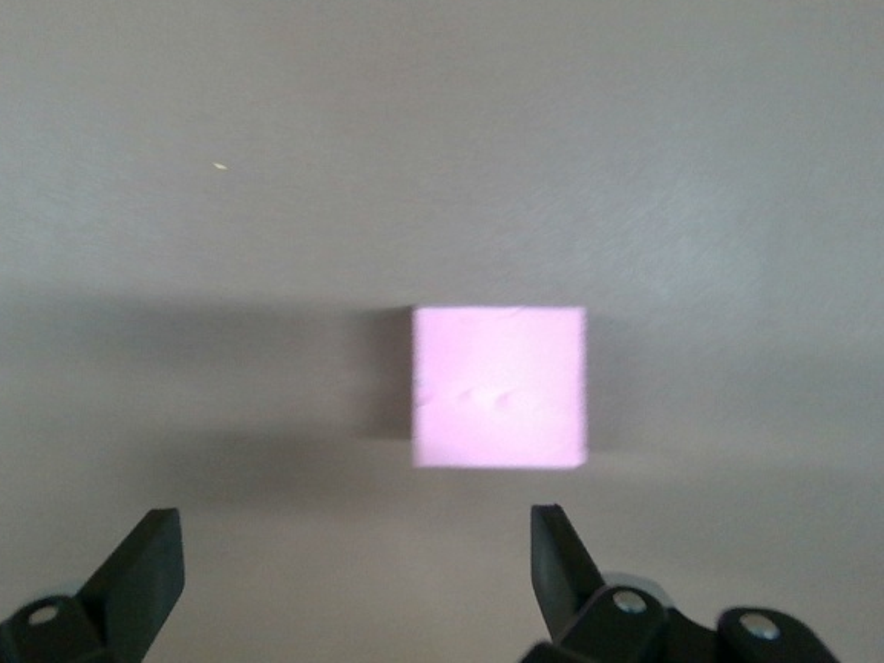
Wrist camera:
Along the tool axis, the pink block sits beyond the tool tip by 62 mm.
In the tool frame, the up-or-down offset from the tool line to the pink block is 25 mm up.
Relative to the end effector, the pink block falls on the right.
